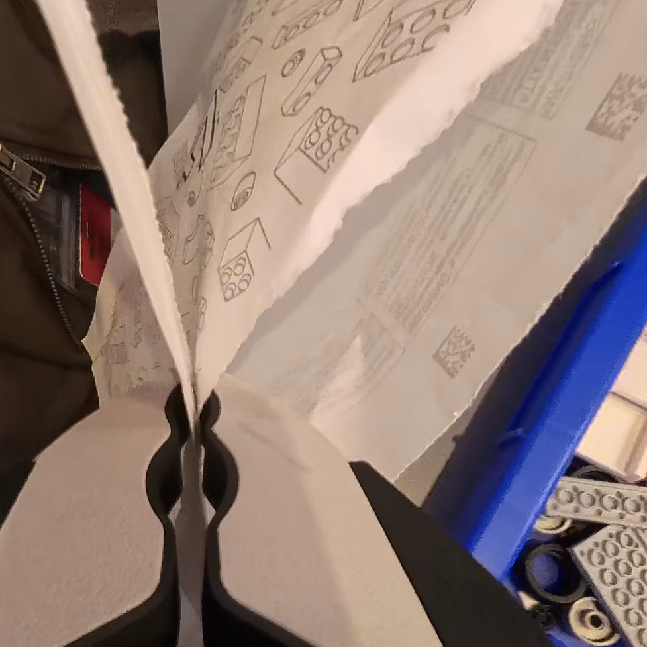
Query: Where along the depth axis is pixel column 21, row 263, counting from the camera, in centimeters? A rough figure will do. Say it as you would aloud.
Result: twenty-one centimetres
Query: need distance pixel column 21, row 263 to pixel column 311, row 384
Use centimeters. A rough figure will do. Say it as you would aloud.
Result: fourteen centimetres
Query: How far is pixel column 417, row 283 away from pixel column 334, row 617, in centimeters? A rough figure will do. Say it as you would aloud.
Result: ten centimetres
Query: What's the depth of pixel column 89, row 46 in this frame, in centimeters? A rough figure will do. Say it as you would aloud.
Result: seven centimetres
Query: If you stretched a string from pixel column 89, row 46 straight to pixel column 14, row 131, how long would it be, in centimeters? A rough figure will do. Say it as you would aloud.
Result: fifteen centimetres
